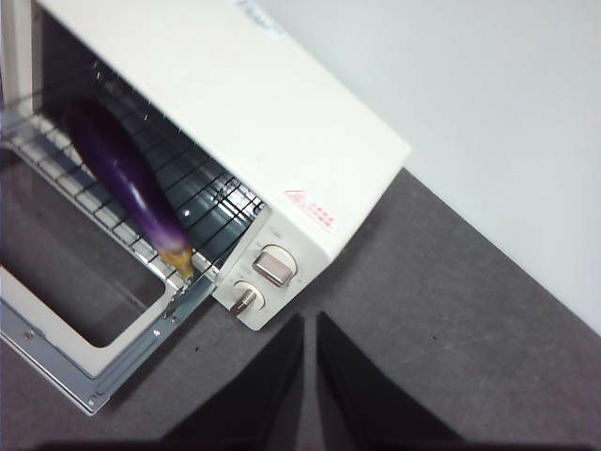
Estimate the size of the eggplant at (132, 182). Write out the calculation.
True span ≈ 18.7 cm
Opposite edges: (71, 103), (191, 257)
Span in pixels = √((191 - 71)² + (257 - 103)²) = 195 px
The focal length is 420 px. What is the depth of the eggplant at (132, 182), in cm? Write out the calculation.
Depth = focal length · true span / span in pixels = 420 · 18.7 / 195 = 40.3 cm
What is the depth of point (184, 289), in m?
0.423
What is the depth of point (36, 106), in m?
0.435
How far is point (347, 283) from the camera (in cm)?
60.0
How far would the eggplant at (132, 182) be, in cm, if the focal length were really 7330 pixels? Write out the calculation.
Depth = focal length · true span / span in pixels = 7330 · 18.7 / 195 = 702.9 cm
